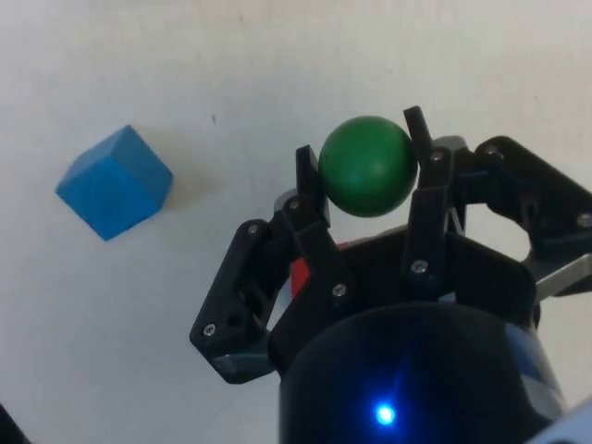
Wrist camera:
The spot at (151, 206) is 5.0 centimeters above the table.
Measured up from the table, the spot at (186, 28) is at 0.0 centimeters.
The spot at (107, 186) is 5.0 centimeters above the table.
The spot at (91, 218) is 5.0 centimeters above the table.
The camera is 37.0 centimeters above the table.
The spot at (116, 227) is 5.0 centimeters above the table.
